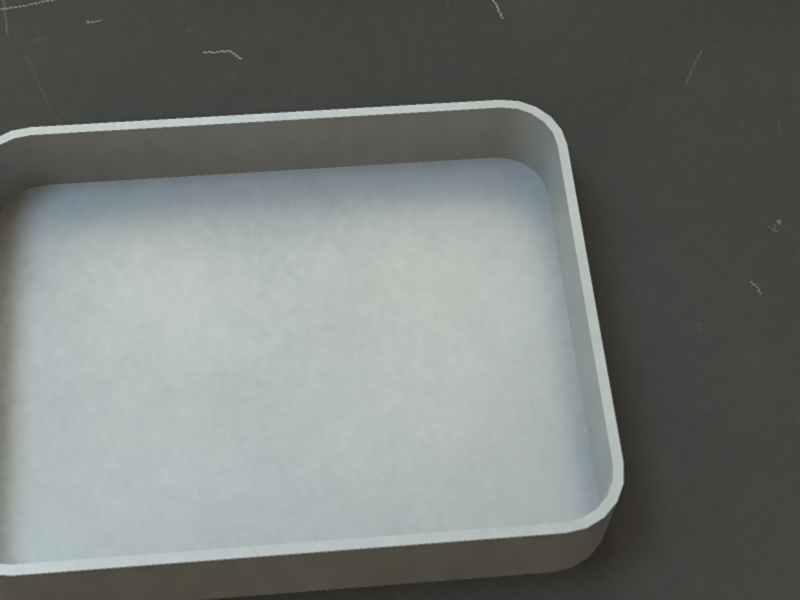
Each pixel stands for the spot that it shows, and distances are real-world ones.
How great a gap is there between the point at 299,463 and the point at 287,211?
6.4 cm

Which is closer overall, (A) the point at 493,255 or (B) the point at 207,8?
(A) the point at 493,255

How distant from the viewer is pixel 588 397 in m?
0.313

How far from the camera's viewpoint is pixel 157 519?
30.5 cm

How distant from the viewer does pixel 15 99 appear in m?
0.362

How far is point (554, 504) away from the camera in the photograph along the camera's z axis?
30.8cm

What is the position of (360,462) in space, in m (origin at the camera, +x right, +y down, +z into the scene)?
(-0.008, 0.035, 0.312)

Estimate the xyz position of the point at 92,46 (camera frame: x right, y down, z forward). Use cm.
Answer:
(-7.8, -6.4, 37.0)

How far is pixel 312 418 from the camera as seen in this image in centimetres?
31.7

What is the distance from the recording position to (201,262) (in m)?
0.336

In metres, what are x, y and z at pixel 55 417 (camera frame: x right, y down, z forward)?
(-0.074, 0.025, 0.316)

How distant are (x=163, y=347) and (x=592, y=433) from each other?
96 millimetres

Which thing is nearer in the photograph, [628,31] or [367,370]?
[367,370]

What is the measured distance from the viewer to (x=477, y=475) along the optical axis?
12.25 inches

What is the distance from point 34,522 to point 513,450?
0.334ft

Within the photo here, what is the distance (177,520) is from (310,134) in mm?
94

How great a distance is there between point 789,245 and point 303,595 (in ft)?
0.463

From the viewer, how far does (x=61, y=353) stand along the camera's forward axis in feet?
1.061

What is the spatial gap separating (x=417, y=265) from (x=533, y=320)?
0.097 feet

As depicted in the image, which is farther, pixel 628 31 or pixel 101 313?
pixel 628 31

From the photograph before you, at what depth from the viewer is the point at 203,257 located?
0.337 metres
